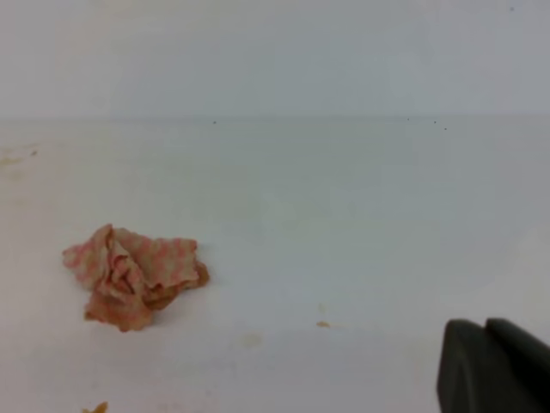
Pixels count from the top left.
Depth to the spot at x=125, y=231, please.
(1) 15.8 inches (2) 30.8 inches
1
Depth to the spot at x=271, y=246, please.
(1) 8.2 inches (2) 1.9 inches (3) 4.0 inches (4) 16.9 inches
4
Depth to the spot at x=320, y=391, please.
(1) 7.2 inches (2) 12.3 inches (3) 35.8 inches (4) 21.0 inches
2
Depth to the spot at x=179, y=342, please.
(1) 6.2 inches (2) 13.5 inches
2
Depth to the spot at x=425, y=294, please.
(1) 9.0 inches (2) 5.4 inches (3) 14.9 inches
3
Depth to the spot at x=547, y=96, please.
(1) 37.7 inches (2) 23.9 inches
2
